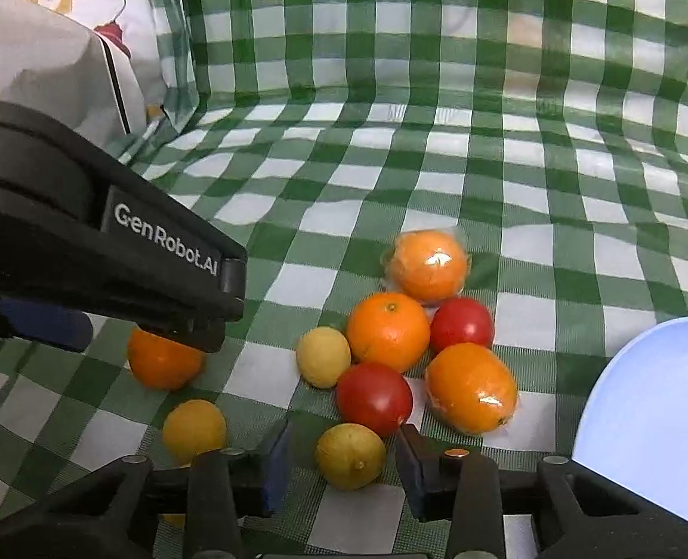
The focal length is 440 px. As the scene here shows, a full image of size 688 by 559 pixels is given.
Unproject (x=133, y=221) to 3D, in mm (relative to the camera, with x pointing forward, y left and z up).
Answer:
(78, 40, 12)

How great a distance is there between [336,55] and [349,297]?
0.928 feet

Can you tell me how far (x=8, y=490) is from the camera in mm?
154

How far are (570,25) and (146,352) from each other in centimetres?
42.4

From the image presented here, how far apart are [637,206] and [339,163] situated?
233mm

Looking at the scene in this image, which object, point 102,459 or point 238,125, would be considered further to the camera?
point 238,125

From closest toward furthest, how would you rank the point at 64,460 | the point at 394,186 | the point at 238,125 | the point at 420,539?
1. the point at 420,539
2. the point at 64,460
3. the point at 394,186
4. the point at 238,125

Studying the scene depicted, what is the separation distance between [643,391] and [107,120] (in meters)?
0.459

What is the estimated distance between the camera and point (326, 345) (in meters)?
0.194

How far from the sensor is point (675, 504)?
0.434ft

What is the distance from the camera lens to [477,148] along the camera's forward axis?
33.4cm

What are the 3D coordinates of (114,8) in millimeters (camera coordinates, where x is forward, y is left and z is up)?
(363, 240, 296)

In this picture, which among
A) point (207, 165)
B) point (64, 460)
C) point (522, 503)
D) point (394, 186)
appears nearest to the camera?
point (522, 503)

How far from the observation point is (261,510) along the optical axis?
0.285 feet

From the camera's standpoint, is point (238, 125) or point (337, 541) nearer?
point (337, 541)

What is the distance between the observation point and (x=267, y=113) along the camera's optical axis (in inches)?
16.81

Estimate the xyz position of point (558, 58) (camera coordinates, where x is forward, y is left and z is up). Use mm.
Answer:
(346, -197, 211)

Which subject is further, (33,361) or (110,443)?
(33,361)

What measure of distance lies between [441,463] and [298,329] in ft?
0.451

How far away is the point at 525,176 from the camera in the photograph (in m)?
0.309

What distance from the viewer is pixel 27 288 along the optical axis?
7.9cm

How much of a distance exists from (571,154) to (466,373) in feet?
0.797

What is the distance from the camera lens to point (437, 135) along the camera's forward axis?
351 millimetres
